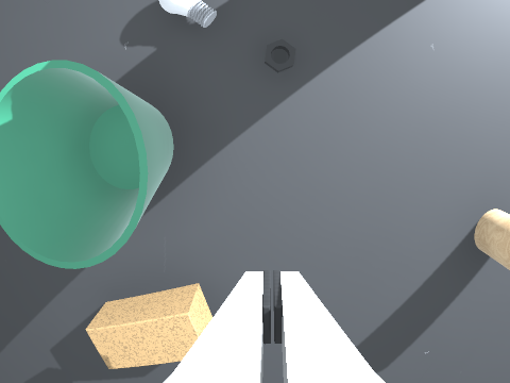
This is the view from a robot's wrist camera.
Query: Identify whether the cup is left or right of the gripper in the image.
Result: My answer: left.
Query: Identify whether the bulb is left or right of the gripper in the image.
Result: My answer: left.
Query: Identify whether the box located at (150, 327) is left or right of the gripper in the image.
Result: My answer: left.
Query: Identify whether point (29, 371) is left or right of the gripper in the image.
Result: My answer: left.
